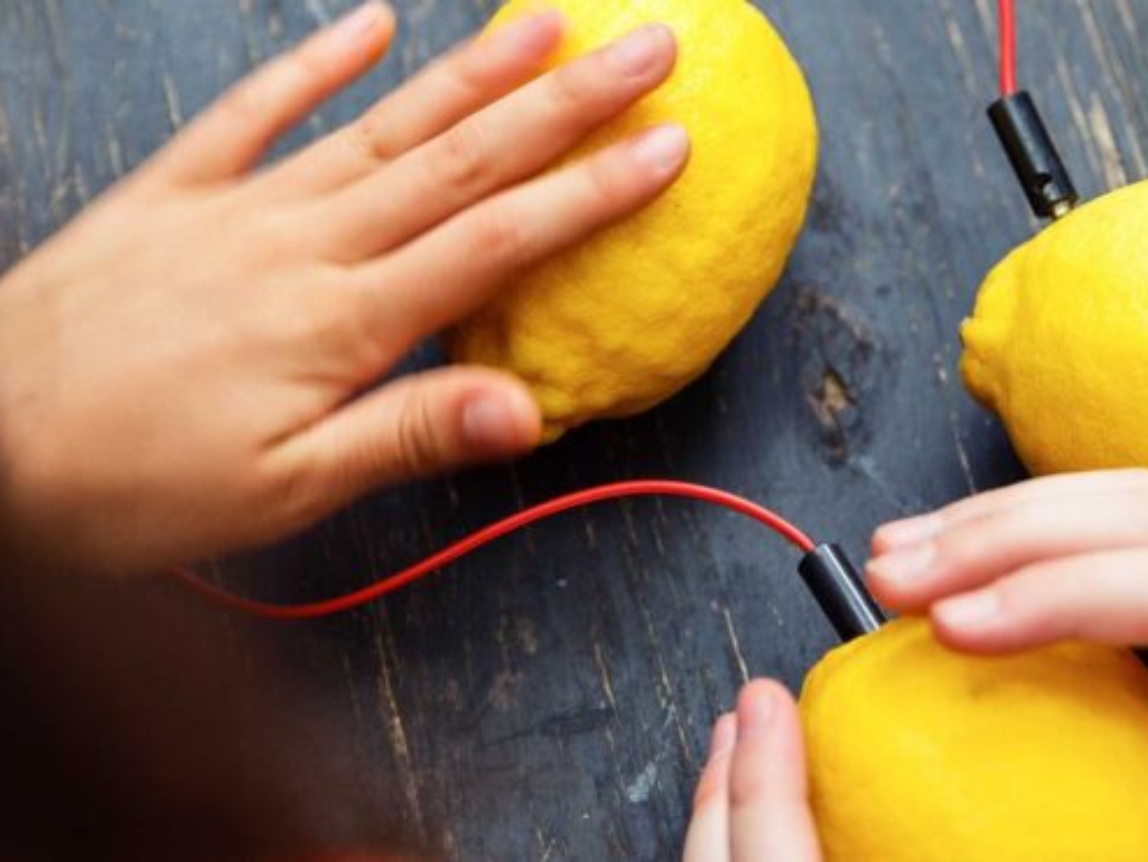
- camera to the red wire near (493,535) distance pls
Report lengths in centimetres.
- From where the picture was taken, the red wire near (493,535) is about 37 centimetres away.
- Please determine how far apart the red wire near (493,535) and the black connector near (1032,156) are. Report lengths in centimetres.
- The 3D distance between the red wire near (493,535) and the black connector near (1032,156) comes to 12 centimetres.
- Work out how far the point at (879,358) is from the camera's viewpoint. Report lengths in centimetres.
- The distance from the camera to the point at (879,358) is 38 centimetres.
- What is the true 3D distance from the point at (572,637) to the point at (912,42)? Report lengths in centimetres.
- The point at (572,637) and the point at (912,42) are 13 centimetres apart.
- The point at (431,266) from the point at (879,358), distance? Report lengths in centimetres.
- The 3D distance between the point at (431,266) and the point at (879,358) comes to 9 centimetres.
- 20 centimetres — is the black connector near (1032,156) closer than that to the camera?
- no
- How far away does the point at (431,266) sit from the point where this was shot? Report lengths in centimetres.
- The point at (431,266) sits 35 centimetres from the camera.
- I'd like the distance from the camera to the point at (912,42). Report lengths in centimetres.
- Relative to the camera, the point at (912,42) sits at a depth of 39 centimetres.
